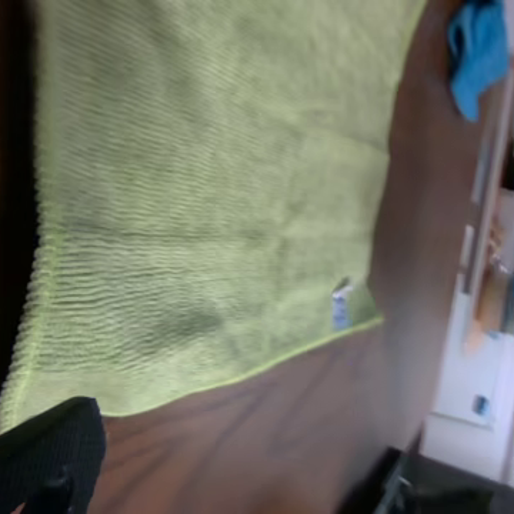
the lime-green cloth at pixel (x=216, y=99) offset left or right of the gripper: Left: 3.7 cm
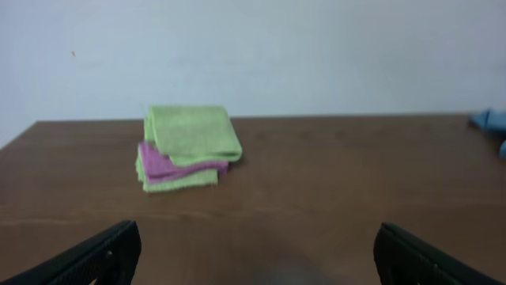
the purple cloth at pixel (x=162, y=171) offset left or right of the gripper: Left: 16.6 cm
